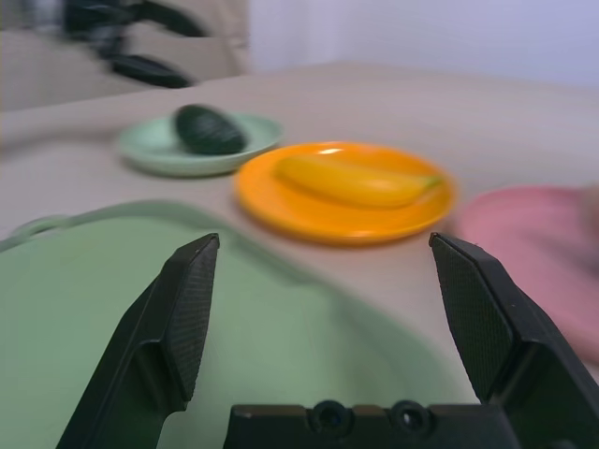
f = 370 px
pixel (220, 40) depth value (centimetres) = 109
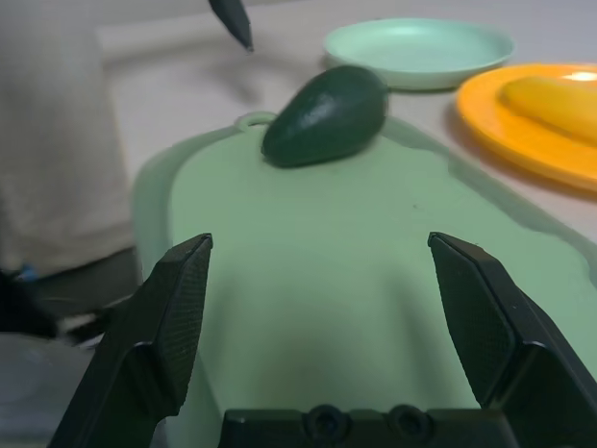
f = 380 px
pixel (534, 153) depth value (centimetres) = 24
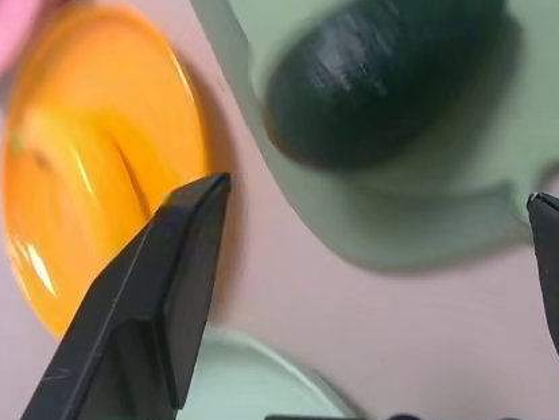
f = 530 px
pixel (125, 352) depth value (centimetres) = 8
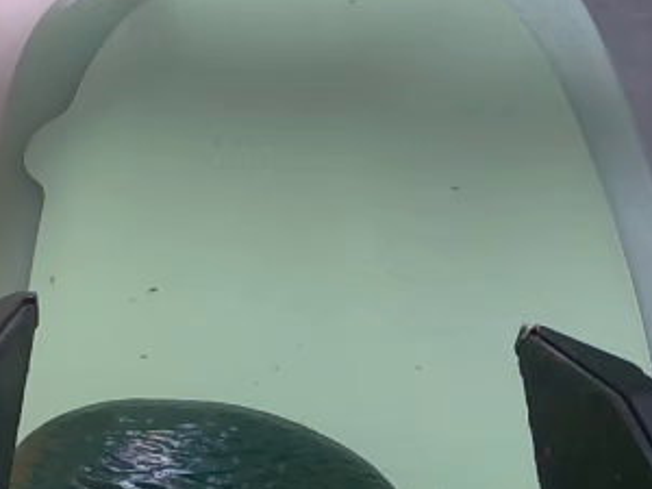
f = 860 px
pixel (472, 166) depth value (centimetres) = 29
